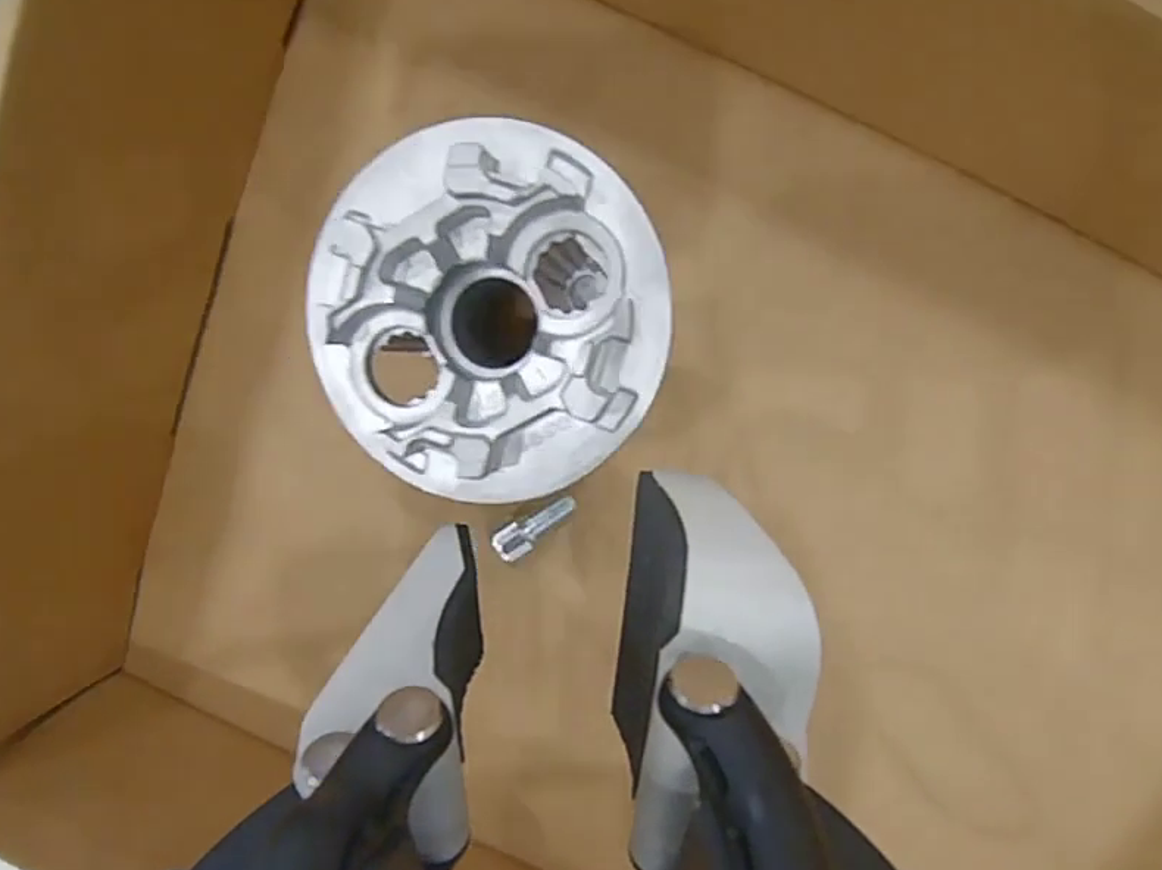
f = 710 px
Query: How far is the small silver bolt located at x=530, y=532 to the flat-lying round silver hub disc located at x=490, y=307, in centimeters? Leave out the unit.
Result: 7.3
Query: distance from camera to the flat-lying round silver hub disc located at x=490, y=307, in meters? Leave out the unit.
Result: 0.109
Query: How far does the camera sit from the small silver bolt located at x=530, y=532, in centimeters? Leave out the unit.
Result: 17.0
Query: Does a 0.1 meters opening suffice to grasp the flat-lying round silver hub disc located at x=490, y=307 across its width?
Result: yes
